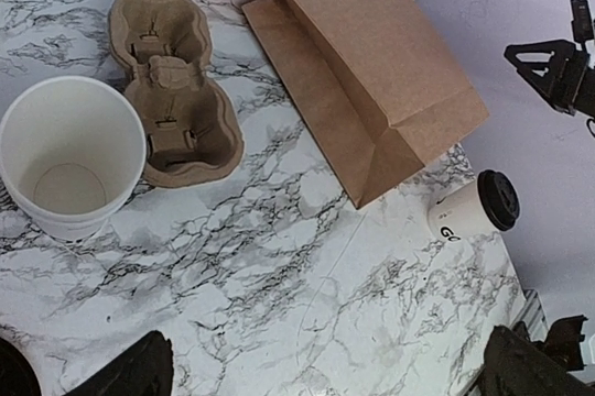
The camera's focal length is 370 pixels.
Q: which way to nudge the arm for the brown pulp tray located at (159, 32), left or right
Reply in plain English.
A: Easy: left.
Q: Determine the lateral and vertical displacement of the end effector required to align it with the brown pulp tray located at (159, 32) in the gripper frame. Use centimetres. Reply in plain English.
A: Shift 18.2 centimeters left and 6.4 centimeters up.
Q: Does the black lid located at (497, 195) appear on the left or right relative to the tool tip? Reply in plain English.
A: The black lid located at (497, 195)? right.
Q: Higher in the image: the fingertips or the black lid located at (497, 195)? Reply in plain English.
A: The black lid located at (497, 195) is higher in the image.
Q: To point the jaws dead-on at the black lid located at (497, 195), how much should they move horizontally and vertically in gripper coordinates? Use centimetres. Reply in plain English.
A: It's 22.8 centimeters right and 14.4 centimeters down in the gripper's frame.
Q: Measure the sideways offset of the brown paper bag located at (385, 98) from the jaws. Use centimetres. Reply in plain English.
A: Best guess: 6.5 centimeters right.
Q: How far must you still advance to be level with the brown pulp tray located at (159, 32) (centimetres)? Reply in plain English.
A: 32.6 centimeters.
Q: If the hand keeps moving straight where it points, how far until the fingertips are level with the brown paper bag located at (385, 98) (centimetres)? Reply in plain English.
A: Roughly 33.1 centimeters ahead of the tips.
